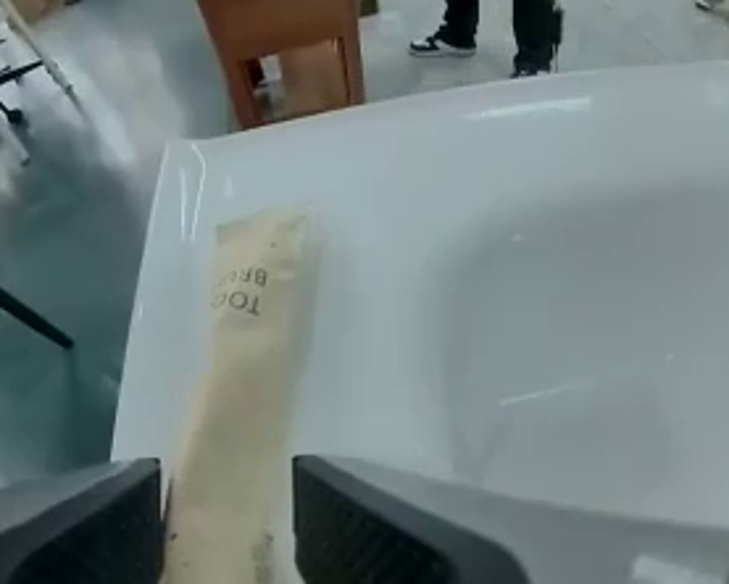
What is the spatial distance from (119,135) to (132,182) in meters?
0.272

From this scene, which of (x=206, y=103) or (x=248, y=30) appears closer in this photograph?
(x=248, y=30)

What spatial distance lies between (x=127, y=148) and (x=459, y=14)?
1320 mm

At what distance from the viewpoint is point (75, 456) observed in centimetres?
57.1

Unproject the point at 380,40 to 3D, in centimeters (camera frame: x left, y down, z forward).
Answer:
(-12.8, -107.6, 158.5)

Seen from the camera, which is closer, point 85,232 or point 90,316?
point 90,316

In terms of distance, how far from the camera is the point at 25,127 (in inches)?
43.13

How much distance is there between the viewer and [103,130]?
3.429 ft

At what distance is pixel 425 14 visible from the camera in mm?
1698

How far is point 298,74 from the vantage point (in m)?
1.305

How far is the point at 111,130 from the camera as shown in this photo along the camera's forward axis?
104.3 cm

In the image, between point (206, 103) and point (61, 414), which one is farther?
point (206, 103)

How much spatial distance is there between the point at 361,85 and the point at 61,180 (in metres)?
0.964

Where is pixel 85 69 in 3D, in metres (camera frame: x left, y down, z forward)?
(1.190, -1.026, 1.311)

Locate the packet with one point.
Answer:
(253,366)

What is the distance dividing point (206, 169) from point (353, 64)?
3.307ft

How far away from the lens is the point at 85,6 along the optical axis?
1841 mm

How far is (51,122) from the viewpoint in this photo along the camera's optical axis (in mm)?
1102
